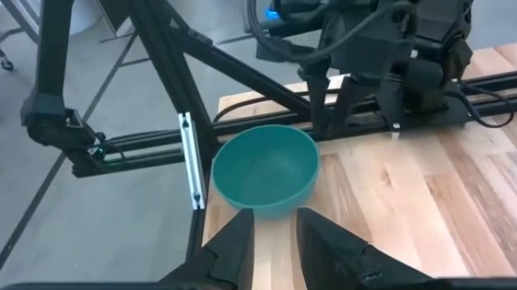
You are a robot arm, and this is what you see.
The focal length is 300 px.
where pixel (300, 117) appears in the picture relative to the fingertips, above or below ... above
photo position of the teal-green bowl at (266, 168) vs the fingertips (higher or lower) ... higher
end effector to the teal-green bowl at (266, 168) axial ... 0.34 metres
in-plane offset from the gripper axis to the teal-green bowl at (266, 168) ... right 0.02 metres, then down 0.11 metres
